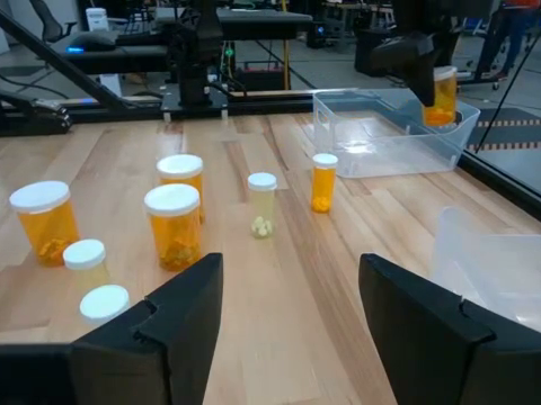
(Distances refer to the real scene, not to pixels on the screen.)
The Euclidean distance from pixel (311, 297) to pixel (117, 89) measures 82 cm.
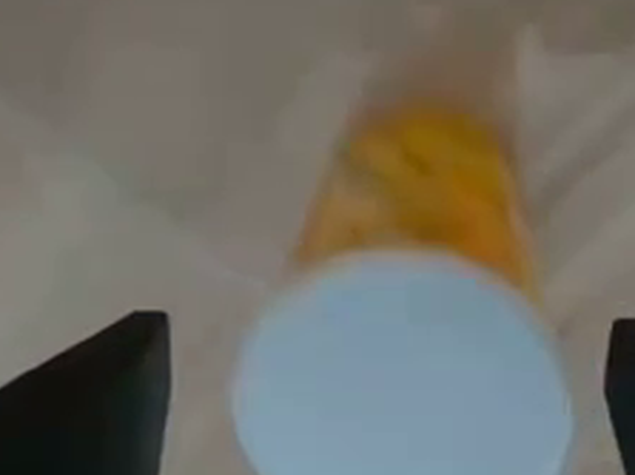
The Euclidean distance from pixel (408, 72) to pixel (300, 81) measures 2 cm.
